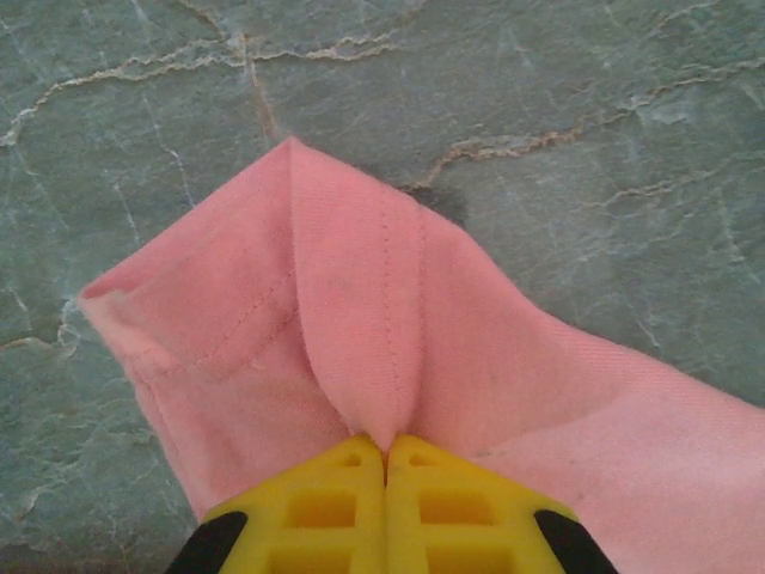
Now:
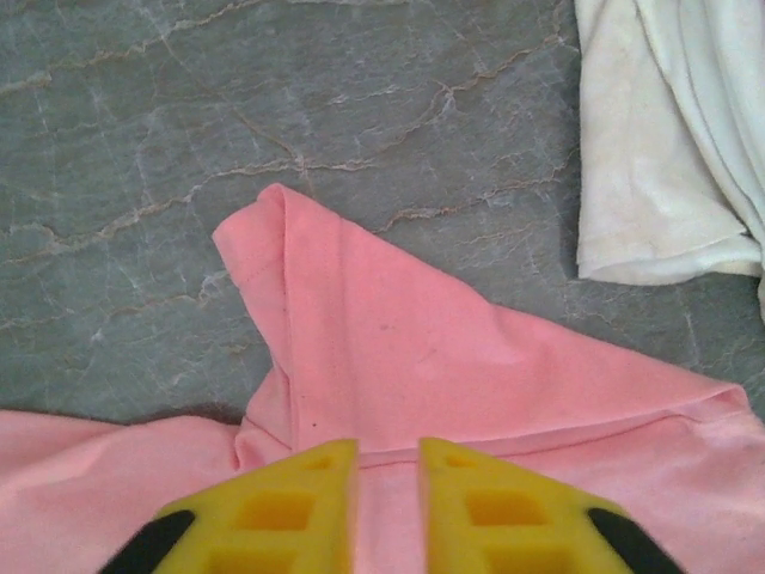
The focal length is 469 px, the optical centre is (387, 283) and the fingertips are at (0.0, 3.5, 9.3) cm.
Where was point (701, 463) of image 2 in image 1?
out of view
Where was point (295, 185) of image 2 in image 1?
[236, 102]
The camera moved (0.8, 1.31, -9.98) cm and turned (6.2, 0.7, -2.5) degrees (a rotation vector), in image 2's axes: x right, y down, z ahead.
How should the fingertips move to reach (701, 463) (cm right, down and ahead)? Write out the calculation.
Same point in image 1: out of view, so can't triangulate
Depth by eye ≈ 18.3 cm
Right of the camera ≈ 12.4 cm
Down from the camera ≈ 7.1 cm
From the fingertips = (right, down, depth) − fingertips = (12.4, 7.1, 18.3) − (0.0, 3.5, 9.3) = (12.4, 3.6, 9.0) cm
Is that point where the fingertips would close? no
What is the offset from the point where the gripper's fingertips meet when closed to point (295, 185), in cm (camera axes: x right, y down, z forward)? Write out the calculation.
Same point in image 1: (236, 102)
Lens distortion: small
Without the rotation = (236, 102) rotated by (-6.2, -0.7, 2.5) degrees = (242, 151)
Shift in x = 242 − 295 = -53 px
Pixels from centre = 242 − 387 = -145 px
Depth = (focal length × move right − pixels from centre × move ahead) / shift = (469 × 0.8 − (-145) × (-9.98)) / (-53) = (375.2 − 1447.1) / (-53) = -1071.9 / (-53) = 20.2 cm
Right of the camera = (x − centre x) × depth / focal length = (295 − 387) × 20.2 / 469 = -4.0 cm
Down from the camera = (y − centre y) × depth / focal length = (185 − 283) × 20.2 / 469 = -4.2 cm
From the fingertips = (right, down, depth) − fingertips = (-4.0, -4.2, 20.2) − (0.0, 3.5, 9.3) = (-4.0, -7.7, 10.9) cm
Is that point where the fingertips would close? no
